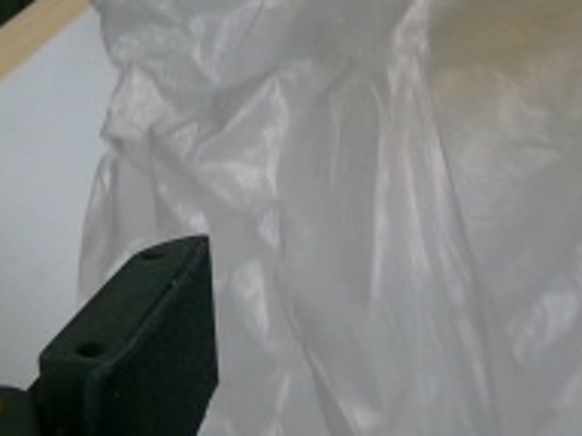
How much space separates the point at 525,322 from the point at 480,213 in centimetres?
4.7

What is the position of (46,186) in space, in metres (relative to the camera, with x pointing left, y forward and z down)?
(0.112, 0.324, -0.014)

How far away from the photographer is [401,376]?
20.1cm

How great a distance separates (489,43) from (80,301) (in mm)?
192

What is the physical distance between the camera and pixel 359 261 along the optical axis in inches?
8.84

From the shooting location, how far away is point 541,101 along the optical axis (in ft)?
0.82

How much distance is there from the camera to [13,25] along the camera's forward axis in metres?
0.48

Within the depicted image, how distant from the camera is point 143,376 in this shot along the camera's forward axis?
0.08 metres

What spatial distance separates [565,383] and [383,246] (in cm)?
7.5

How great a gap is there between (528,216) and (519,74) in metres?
0.07

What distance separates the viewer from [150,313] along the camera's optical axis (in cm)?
8.3

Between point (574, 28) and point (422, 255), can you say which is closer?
point (422, 255)

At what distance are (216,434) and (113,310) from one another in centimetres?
13.8

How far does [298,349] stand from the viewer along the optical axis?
21.6 centimetres

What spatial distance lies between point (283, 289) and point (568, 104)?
13.0 centimetres

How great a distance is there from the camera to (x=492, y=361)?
0.20 meters

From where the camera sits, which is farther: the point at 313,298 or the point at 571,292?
the point at 313,298

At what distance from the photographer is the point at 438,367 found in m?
0.20

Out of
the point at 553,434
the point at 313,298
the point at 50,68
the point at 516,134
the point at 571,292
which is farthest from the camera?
the point at 50,68

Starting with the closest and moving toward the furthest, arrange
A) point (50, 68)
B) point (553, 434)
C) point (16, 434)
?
1. point (16, 434)
2. point (553, 434)
3. point (50, 68)

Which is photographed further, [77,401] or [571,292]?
[571,292]

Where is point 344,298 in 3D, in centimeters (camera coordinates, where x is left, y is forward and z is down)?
(-1.8, 22.0, 2.7)

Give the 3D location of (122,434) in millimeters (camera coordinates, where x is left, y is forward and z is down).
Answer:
(18, 73, 24)
